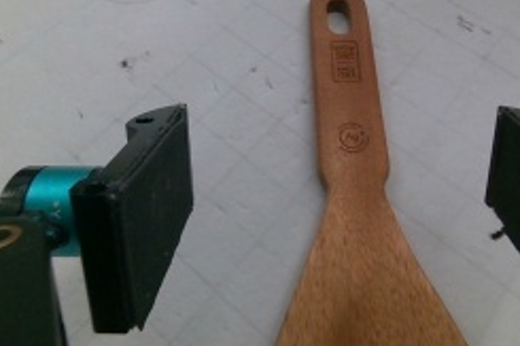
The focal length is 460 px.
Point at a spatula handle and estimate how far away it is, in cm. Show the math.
Pixel: (353, 151)
Opposite edges: (314, 90), (375, 86)
Size in pixels = √((375 − 314)² + (90 − 86)²) = 61 px
Real size ≈ 2.3 cm
Distance from the camera = focal length × real size / size in pixels = 460 × 2.3 / 61 = 17.3 cm
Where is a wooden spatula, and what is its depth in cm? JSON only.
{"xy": [368, 319], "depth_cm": 13.7}
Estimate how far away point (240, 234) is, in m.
0.154
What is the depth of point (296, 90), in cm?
18.4
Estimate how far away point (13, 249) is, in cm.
6.1
